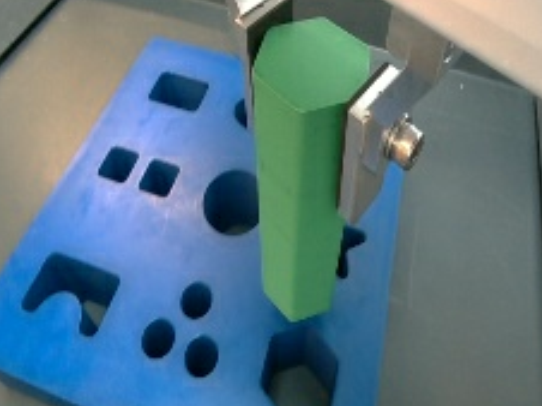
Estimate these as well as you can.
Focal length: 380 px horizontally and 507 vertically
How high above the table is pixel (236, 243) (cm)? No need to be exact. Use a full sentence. Relative to the table, the height of pixel (236, 243) is 5 cm.
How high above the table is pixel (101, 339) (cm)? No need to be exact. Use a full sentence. Measured up from the table, pixel (101, 339) is at 5 cm.
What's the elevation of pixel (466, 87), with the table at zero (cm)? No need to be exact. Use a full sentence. Pixel (466, 87) is 0 cm above the table.
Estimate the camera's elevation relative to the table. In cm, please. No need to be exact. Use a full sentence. The camera is 25 cm above the table.
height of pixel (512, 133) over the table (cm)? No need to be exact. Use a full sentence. Pixel (512, 133) is 0 cm above the table.
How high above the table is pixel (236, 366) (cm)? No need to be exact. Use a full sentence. Relative to the table, the height of pixel (236, 366) is 5 cm.
